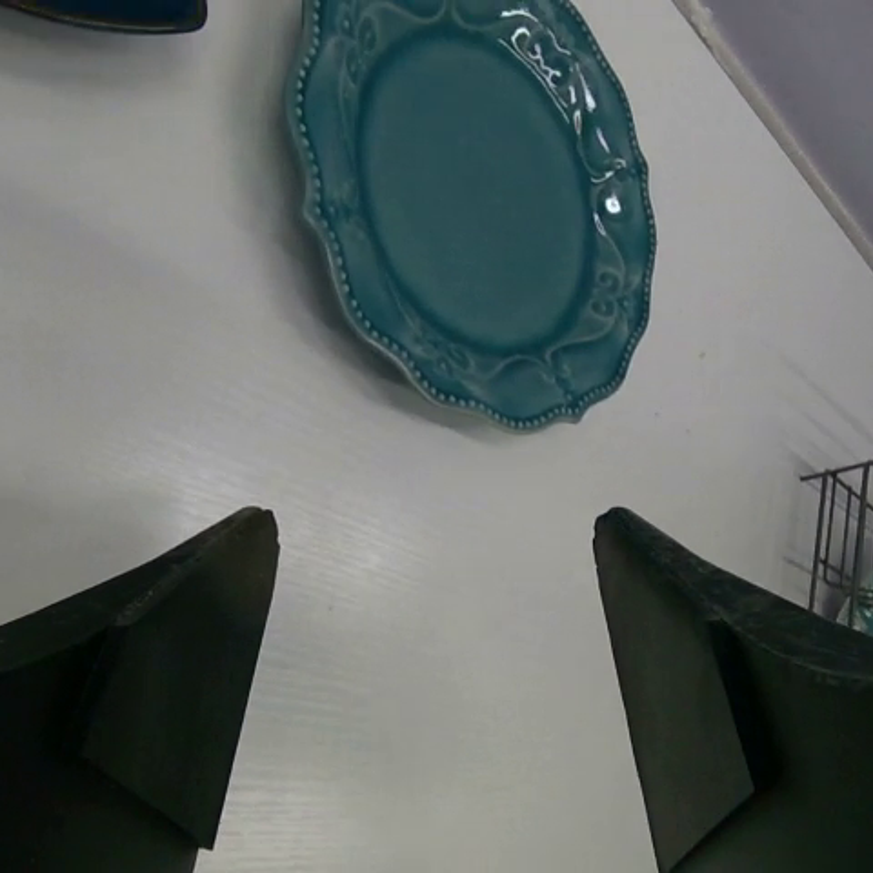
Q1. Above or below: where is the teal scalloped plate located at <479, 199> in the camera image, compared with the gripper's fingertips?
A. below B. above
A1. B. above

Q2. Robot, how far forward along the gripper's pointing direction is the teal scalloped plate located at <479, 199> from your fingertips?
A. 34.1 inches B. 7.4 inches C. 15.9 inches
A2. B. 7.4 inches

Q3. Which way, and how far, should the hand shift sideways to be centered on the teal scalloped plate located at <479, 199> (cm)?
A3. right 1.3 centimeters

